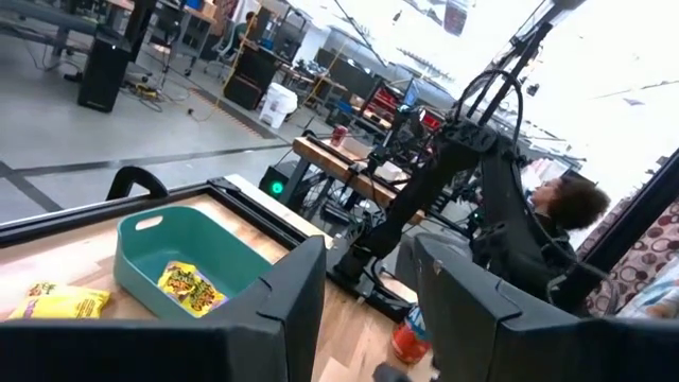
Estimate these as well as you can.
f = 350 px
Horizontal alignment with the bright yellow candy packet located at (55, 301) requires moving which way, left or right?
Left
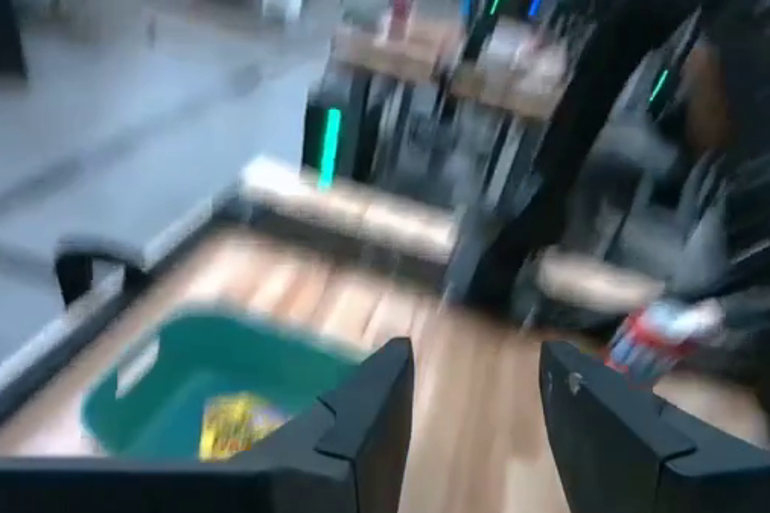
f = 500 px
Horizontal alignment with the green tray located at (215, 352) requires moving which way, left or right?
Left
